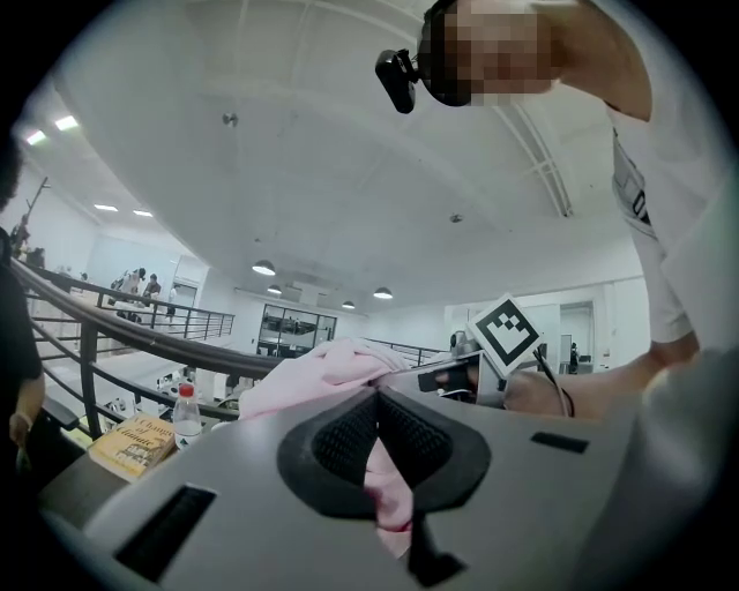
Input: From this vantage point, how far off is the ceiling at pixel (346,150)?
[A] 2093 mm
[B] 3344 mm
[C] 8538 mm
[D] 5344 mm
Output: A
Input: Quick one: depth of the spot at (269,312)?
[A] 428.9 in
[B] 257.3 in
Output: B
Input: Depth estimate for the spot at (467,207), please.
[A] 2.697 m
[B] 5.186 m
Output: A
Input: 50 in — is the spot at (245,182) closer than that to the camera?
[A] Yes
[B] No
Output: B
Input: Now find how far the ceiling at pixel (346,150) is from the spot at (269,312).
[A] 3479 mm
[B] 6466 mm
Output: B
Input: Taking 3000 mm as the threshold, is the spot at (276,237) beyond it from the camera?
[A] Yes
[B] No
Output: A
